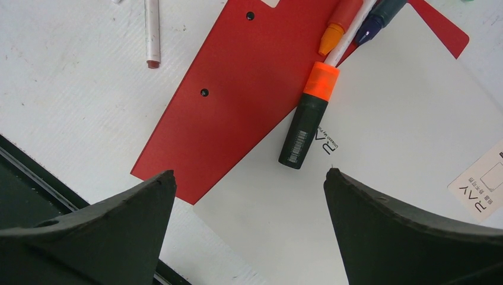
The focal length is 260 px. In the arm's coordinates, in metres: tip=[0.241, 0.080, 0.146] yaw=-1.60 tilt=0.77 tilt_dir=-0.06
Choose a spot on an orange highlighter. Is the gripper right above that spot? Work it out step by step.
Orange highlighter: pixel (311, 107)
Where the gripper would land: (247, 149)
Error right in the picture ≈ 0.062 m
Error up in the picture ≈ 0.043 m
Picture right, in the arm's axes = (cos(yaw), sin(yaw)) = (cos(-1.60), sin(-1.60)) = (-0.029, -1.000)
Picture up, in the arm's axes = (-sin(yaw), cos(yaw)) = (1.000, -0.029)
Move = error right · picture right + error up · picture up = 0.062 · (-0.029, -1.000) + 0.043 · (1.000, -0.029) = (0.041, -0.063) m
New position = tip + move = (0.241, 0.080) + (0.041, -0.063) = (0.282, 0.017) m
Distance to move = √(0.041² + (-0.063)²) = 0.075 m
Lined up (within 0.02 m)? 0.075 ≥ 0.02, so no
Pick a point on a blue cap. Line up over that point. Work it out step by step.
Blue cap: pixel (372, 25)
Where the gripper would land: (247, 149)
Error right in the picture ≈ 0.120 m
Error up in the picture ≈ 0.121 m
Picture right, in the arm's axes = (cos(yaw), sin(yaw)) = (cos(-1.60), sin(-1.60)) = (-0.029, -1.000)
Picture up, in the arm's axes = (-sin(yaw), cos(yaw)) = (1.000, -0.029)
Move = error right · picture right + error up · picture up = 0.120 · (-0.029, -1.000) + 0.121 · (1.000, -0.029) = (0.118, -0.124) m
New position = tip + move = (0.241, 0.080) + (0.118, -0.124) = (0.359, -0.044) m
Distance to move = √(0.118² + (-0.124)²) = 0.171 m
Lined up before moving (within 0.02 m)? 0.171 ≥ 0.02, so no
